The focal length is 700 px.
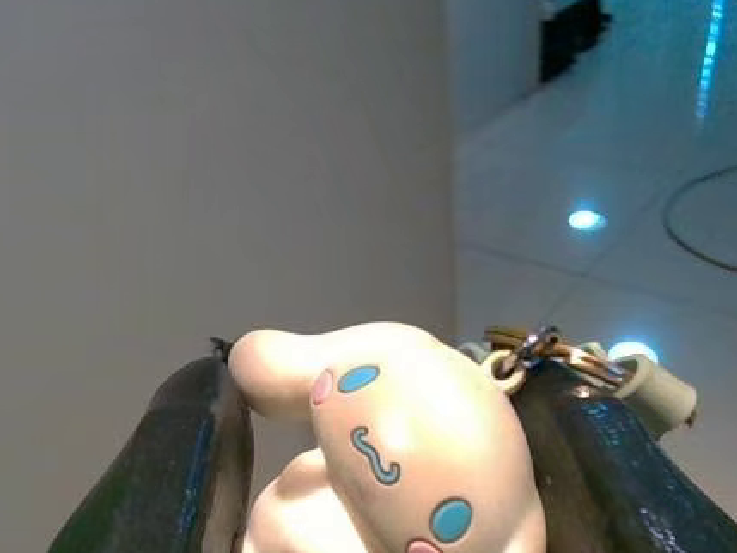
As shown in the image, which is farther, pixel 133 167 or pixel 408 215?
pixel 408 215

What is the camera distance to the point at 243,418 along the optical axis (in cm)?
8.8

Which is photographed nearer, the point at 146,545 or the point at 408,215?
the point at 146,545

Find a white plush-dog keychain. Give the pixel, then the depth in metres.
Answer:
[375, 497], 0.073 metres

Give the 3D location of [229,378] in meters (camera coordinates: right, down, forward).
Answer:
(-0.018, 0.013, 0.090)

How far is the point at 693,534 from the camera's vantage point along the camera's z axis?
63mm

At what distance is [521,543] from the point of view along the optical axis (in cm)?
7.3

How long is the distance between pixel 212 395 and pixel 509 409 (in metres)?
0.035

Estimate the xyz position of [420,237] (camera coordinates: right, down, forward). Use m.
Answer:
(0.064, -0.049, 0.915)

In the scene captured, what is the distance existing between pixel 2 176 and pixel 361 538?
47.7cm

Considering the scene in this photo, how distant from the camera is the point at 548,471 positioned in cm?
7.6

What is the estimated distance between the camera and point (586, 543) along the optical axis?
7.1 centimetres

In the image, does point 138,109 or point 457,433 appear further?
point 138,109

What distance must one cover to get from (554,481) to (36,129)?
496 millimetres

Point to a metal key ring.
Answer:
(538, 349)

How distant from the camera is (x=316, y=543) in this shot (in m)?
0.078

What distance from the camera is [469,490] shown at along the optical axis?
70 millimetres

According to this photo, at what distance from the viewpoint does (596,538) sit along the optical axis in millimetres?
69

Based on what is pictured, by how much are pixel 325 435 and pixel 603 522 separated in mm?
31
